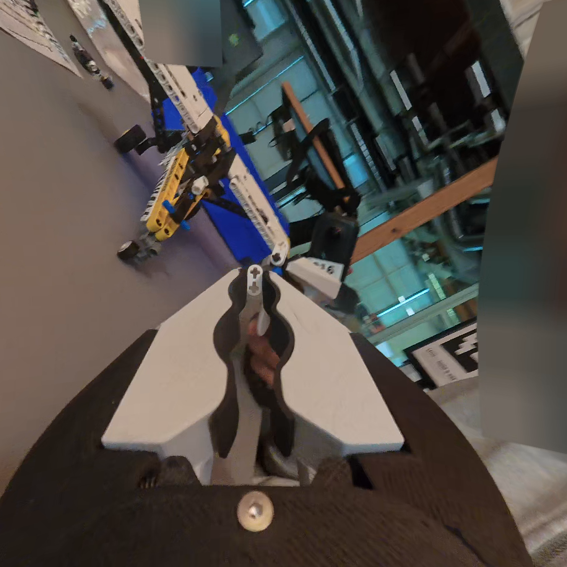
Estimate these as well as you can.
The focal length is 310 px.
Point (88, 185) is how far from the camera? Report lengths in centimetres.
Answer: 22.0 centimetres or so.
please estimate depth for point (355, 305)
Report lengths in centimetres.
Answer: Roughly 26.1 centimetres.
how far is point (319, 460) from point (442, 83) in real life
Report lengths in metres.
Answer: Somewhere around 4.787 metres.
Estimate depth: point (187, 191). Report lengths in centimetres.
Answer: That's 22.1 centimetres.
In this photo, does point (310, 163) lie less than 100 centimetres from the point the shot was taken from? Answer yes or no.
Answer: No
